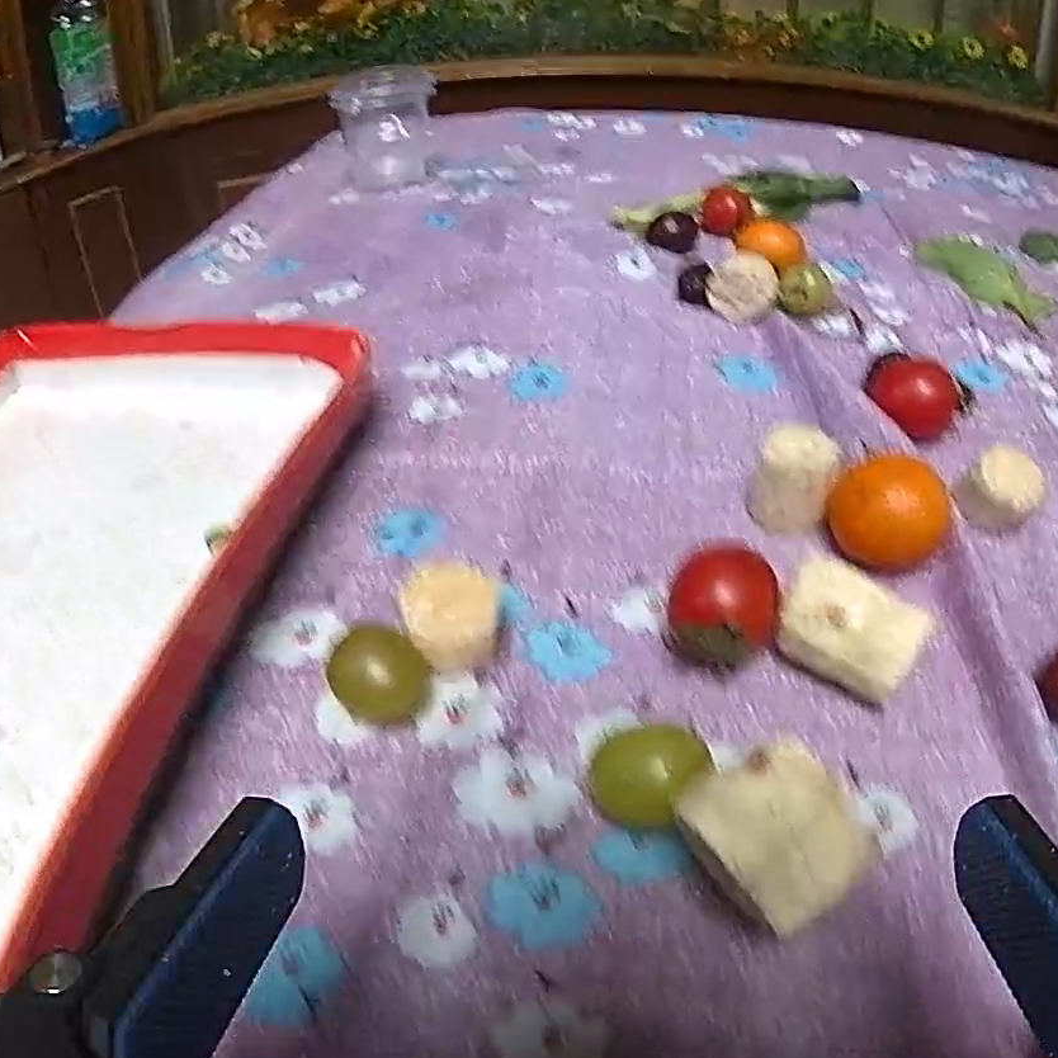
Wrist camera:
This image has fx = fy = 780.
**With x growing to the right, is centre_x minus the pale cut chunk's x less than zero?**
Yes

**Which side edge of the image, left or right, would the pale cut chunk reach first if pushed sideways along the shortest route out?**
Right

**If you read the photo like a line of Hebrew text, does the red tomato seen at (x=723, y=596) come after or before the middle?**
Before

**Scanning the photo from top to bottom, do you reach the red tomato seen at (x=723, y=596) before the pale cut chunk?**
Yes

